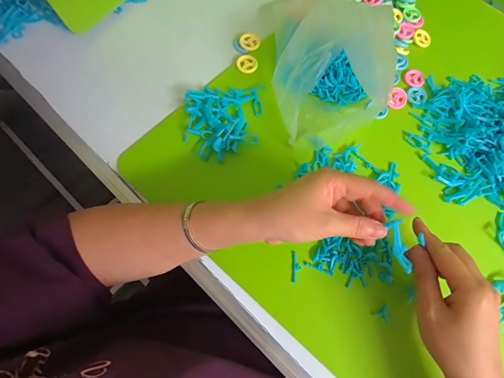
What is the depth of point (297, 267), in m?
0.335
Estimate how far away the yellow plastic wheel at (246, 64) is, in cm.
41.5
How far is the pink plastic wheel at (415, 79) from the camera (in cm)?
43.2
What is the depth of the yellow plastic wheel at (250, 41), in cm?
42.8
